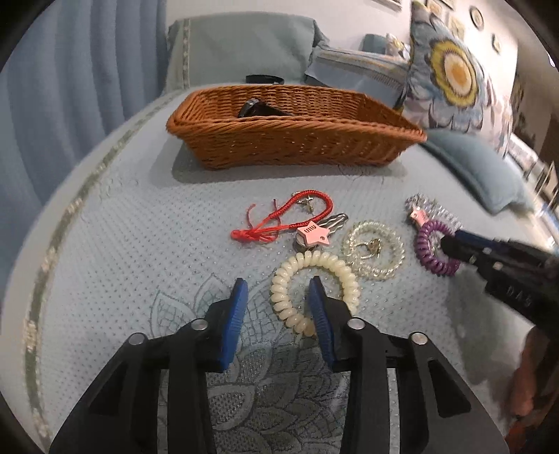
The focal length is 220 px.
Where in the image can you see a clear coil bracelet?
(374,250)

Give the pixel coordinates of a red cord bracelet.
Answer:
(280, 220)

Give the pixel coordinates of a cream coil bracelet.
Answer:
(311, 264)

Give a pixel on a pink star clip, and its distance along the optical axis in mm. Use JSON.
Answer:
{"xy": [313, 234], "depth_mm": 144}

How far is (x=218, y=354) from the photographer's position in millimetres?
63

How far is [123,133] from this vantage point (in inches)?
13.12

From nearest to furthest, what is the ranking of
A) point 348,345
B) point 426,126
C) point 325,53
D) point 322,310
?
point 348,345 → point 322,310 → point 426,126 → point 325,53

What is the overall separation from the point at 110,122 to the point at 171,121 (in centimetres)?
61.9

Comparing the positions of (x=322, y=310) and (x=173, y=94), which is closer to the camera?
(x=322, y=310)

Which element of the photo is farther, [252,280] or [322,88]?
[322,88]

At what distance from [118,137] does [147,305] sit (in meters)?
0.410

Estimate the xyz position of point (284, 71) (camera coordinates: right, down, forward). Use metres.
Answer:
(0.026, -0.834, 0.900)

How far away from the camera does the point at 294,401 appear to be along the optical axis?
0.084 meters

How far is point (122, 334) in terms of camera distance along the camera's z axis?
9.5 centimetres

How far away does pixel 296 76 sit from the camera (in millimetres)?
922

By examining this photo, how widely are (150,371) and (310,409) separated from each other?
80 mm

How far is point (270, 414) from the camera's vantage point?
0.258ft

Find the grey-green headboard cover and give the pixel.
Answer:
(245, 45)

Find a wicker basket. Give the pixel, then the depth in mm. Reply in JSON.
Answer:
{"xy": [297, 140], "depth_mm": 189}

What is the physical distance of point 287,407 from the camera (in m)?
0.082

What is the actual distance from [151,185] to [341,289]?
0.672 ft

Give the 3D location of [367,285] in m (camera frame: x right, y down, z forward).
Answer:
(0.059, 0.036, 0.132)

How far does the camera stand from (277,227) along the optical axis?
15.6 centimetres
